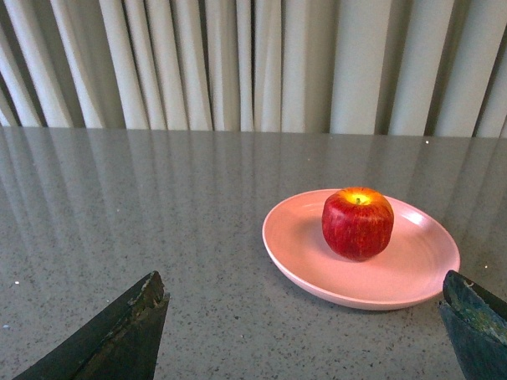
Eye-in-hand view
Lining my fingers up with the plate at [404, 276] takes a sideways move of 0.13 m right.
Right now, the apple at [357, 215] is 0.22 m from the gripper tips.
Per the wrist feed, pointing the jaws at the plate at [404, 276] needs a move down.
